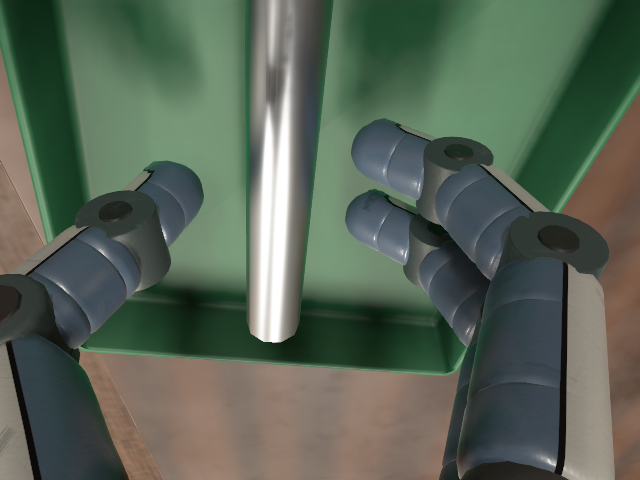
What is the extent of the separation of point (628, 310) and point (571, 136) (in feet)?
0.391

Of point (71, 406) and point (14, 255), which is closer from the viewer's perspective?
point (71, 406)

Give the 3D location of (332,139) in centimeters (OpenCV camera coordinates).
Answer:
(0.4, -3.0, 14.2)

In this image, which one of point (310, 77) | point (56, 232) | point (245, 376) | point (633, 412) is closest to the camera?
point (310, 77)

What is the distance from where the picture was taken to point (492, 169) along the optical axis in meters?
0.091

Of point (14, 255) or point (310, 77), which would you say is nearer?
point (310, 77)

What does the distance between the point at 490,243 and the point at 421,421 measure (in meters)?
0.211

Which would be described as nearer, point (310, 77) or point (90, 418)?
point (90, 418)

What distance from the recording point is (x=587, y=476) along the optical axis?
0.158ft

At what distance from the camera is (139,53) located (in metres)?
0.123

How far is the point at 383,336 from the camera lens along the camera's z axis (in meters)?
0.192

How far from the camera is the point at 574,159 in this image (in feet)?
0.417

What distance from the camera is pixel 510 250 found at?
0.246ft

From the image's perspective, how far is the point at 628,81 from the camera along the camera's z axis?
111 mm

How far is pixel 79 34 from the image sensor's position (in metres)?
0.119

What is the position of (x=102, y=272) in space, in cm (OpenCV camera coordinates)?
(-3.9, 0.6, 8.7)

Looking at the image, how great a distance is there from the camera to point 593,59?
0.124 meters

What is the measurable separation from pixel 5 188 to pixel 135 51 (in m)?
1.175

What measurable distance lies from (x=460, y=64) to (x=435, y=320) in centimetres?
10.8

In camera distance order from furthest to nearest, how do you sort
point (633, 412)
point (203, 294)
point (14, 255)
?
point (14, 255) > point (633, 412) > point (203, 294)

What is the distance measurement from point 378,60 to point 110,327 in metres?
0.127

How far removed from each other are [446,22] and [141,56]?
0.078m

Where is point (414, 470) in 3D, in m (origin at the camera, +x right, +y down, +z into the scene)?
(0.060, 0.147, 0.306)
